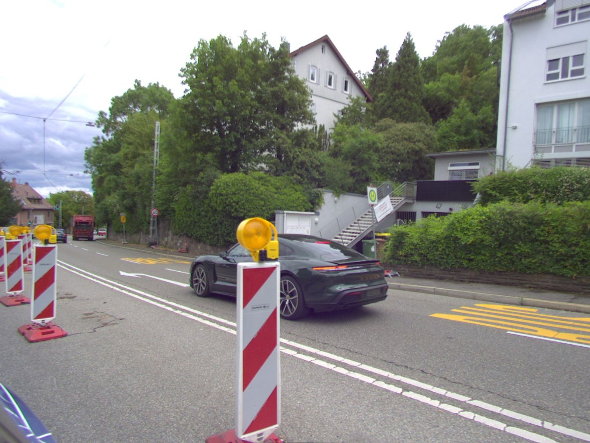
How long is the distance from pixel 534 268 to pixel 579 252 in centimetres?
105

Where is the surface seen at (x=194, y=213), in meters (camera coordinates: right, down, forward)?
(-5.86, -0.45, 21.62)

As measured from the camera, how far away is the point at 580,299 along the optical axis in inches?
301

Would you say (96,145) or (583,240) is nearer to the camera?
(583,240)

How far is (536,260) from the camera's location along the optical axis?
9.08 meters

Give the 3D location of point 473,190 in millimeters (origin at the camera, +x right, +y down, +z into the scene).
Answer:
(9513, -1597, 19367)

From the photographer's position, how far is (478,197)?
17.8 m

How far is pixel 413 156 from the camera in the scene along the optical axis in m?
25.5

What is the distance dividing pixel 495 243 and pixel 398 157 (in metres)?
15.7

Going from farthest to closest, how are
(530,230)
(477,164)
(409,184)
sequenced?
1. (409,184)
2. (477,164)
3. (530,230)

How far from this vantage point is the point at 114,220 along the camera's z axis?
4128 centimetres

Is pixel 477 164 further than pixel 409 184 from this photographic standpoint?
No

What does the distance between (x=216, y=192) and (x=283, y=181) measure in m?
3.59

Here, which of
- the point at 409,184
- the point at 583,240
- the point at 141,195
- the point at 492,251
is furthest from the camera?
the point at 141,195

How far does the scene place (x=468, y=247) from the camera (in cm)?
1027

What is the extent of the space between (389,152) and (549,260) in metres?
16.2

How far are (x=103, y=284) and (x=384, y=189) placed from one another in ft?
53.9

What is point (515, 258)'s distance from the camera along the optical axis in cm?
947

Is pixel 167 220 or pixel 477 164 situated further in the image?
pixel 167 220

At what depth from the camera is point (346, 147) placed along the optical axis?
78.7 ft

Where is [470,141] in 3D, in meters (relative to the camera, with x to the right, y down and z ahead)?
(15.36, -6.80, 31.72)

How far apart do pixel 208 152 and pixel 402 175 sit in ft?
43.0

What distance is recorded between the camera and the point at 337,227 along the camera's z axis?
20809 mm
